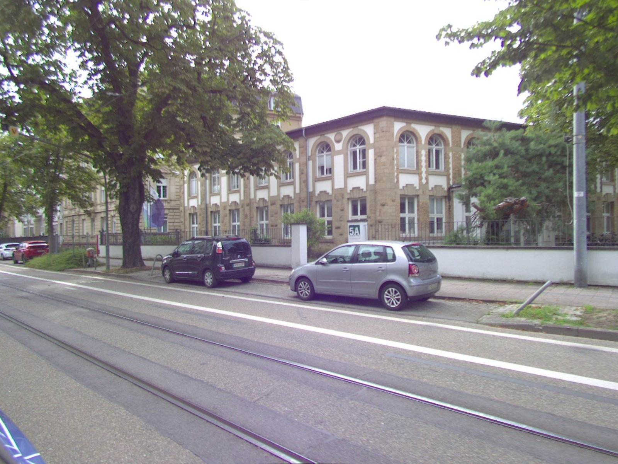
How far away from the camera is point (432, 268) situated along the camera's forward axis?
822 centimetres

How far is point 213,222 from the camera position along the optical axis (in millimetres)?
31171

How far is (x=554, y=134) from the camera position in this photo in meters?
15.7

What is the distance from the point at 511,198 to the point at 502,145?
361 centimetres

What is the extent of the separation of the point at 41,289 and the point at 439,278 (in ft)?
39.1

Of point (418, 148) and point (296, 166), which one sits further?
point (296, 166)

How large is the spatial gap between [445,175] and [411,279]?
15.9 m

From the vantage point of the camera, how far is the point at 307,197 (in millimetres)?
23984

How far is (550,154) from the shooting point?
15.3 meters

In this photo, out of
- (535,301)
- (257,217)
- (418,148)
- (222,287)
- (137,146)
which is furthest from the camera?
(257,217)

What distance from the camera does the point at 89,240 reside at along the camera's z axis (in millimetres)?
47304

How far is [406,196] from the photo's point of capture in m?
21.4

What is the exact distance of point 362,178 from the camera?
21.6 meters

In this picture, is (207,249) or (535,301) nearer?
(535,301)

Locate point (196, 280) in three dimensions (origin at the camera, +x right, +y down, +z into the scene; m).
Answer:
(-3.76, 1.55, 12.82)

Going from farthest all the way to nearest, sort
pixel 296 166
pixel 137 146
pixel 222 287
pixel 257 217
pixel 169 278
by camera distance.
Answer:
pixel 257 217 → pixel 296 166 → pixel 137 146 → pixel 169 278 → pixel 222 287

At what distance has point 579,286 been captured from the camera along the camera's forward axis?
31.7 ft

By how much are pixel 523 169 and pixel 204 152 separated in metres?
12.5

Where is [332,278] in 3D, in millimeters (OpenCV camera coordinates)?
(554, 1059, 9090)

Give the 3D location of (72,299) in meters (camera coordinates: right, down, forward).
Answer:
(-6.13, 1.68, 9.94)

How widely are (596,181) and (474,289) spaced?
9.67 meters

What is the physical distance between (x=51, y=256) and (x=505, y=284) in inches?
1038

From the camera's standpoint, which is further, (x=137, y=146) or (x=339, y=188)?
(x=339, y=188)
